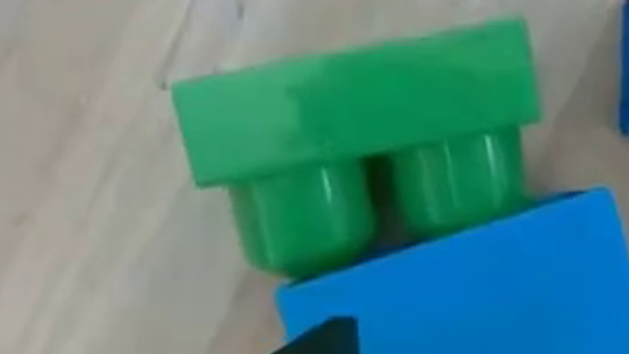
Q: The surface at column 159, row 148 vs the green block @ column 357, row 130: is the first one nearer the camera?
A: no
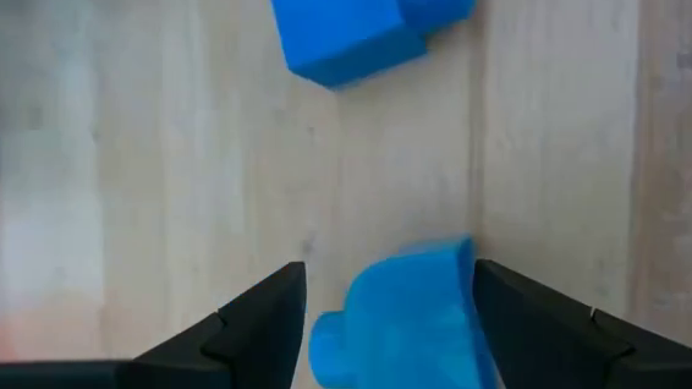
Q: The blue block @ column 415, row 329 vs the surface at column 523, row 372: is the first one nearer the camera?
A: no
